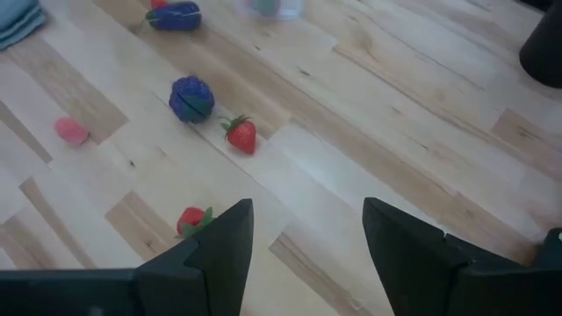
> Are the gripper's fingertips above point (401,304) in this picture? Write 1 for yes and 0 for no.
1
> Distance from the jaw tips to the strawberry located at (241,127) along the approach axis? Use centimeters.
approx. 20.3 cm
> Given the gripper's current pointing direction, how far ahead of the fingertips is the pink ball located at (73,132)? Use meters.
approx. 0.212 m
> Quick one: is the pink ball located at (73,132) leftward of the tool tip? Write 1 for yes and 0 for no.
1
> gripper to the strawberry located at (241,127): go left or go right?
left
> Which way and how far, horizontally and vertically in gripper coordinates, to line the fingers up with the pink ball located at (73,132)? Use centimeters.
left by 24.6 cm, down by 2.8 cm
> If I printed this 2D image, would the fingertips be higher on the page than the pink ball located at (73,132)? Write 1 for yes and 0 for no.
0
